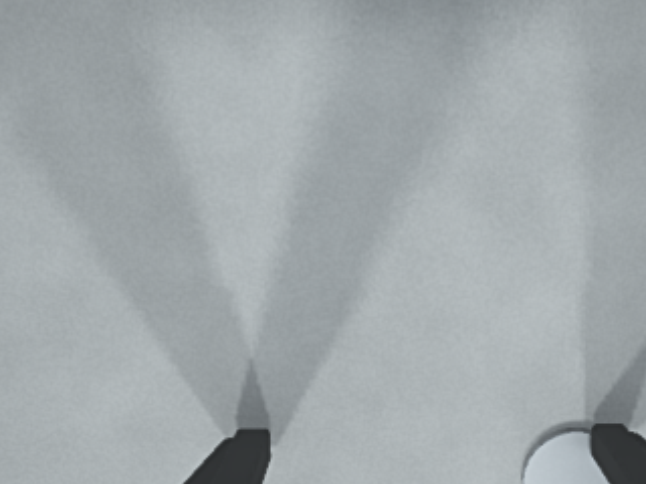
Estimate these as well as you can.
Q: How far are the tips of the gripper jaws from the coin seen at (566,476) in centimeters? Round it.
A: 3 cm.
